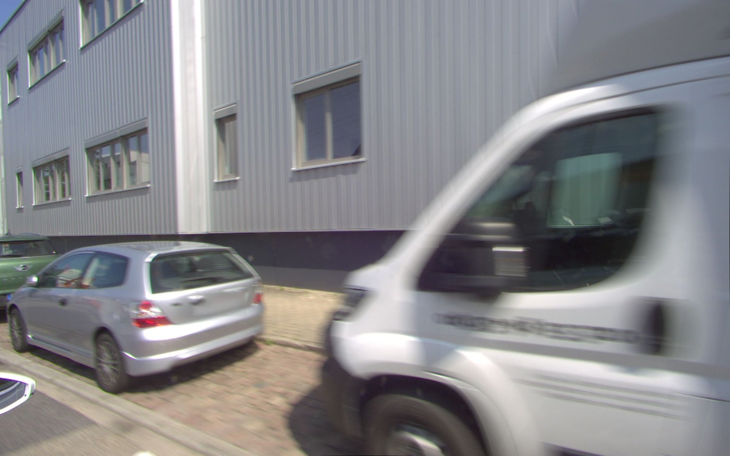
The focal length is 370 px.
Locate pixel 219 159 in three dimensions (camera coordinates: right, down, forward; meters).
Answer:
(-3.85, -1.91, 9.86)

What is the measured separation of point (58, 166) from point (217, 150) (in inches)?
379

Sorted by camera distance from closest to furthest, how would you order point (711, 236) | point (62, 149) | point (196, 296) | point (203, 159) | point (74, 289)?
point (711, 236) → point (196, 296) → point (74, 289) → point (203, 159) → point (62, 149)

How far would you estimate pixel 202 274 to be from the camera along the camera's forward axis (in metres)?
4.42

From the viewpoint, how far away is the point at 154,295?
355 cm

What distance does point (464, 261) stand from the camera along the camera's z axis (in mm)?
1789

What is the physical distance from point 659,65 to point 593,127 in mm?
323

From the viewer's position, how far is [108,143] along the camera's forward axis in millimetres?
12115

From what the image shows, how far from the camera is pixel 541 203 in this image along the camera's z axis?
154cm

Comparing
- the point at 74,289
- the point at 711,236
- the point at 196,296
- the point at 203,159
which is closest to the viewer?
the point at 711,236

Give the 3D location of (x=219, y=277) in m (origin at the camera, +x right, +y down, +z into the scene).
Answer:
(-1.62, 0.46, 4.14)

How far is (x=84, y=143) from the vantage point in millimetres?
12943

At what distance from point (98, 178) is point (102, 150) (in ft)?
5.15

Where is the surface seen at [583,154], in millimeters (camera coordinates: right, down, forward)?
(896, -320, 1532)

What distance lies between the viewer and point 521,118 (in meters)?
1.73

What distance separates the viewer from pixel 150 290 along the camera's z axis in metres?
3.55

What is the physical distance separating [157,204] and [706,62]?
11147 mm

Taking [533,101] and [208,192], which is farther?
[208,192]

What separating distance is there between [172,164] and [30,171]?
1225cm

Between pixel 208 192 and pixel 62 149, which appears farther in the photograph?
pixel 62 149

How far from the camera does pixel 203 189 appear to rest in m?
10.1

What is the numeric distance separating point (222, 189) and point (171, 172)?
55.8 inches

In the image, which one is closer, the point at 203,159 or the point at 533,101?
the point at 533,101
